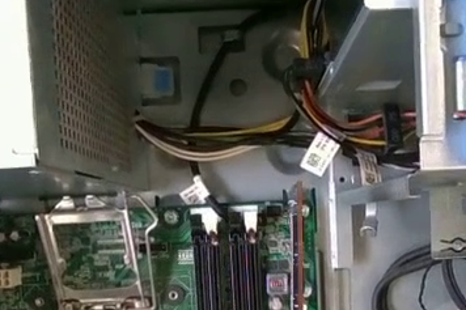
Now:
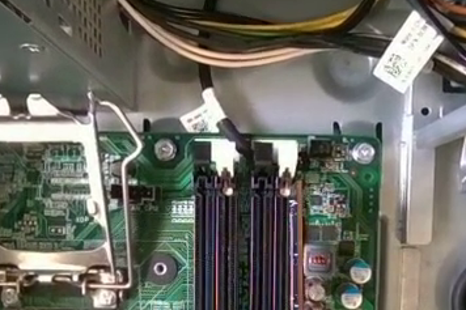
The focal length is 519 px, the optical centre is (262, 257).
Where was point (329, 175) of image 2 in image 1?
[280, 227]
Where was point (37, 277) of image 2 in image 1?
[93, 307]
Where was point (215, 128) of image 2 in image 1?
[203, 200]
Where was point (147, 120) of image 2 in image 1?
[157, 197]
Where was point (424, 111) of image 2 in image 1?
[342, 179]
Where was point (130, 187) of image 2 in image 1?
[151, 245]
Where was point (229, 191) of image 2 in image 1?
[215, 243]
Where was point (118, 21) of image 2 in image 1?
[135, 138]
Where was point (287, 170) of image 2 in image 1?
[251, 228]
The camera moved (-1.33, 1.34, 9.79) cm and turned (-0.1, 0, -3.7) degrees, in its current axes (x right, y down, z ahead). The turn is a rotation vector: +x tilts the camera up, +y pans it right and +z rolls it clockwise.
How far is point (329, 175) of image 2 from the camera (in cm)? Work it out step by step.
Same point in image 1: (280, 227)
Lens distortion: small
Without the rotation = (280, 227) rotated by (0.1, 0, 3.7) degrees = (282, 227)
Parallax in y = 227 - 175 = 52 px
Pixels from centre = 227 - 257 = -30 px
Depth = (focal length * move down - pixels from centre * move ahead) / parallax = (519 * 1.34 - (-30) * 9.79) / 52 = (695.46 - (-293.7)) / 52 = 989.16 / 52 = 19.0 cm
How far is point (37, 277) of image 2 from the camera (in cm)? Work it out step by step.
Same point in image 1: (93, 307)
Lens distortion: small
Without the rotation = (93, 307) rotated by (0.1, 0, 3.7) degrees = (90, 295)
Parallax in x = 90 - 37 = 53 px
Pixels from centre = 90 - 262 = -172 px
Depth = (focal length * move right - pixels from centre * move ahead) / parallax = (519 * (-1.33) - (-172) * 9.79) / 53 = (-690.27 - (-1683.88)) / 53 = 993.61 / 53 = 18.7 cm
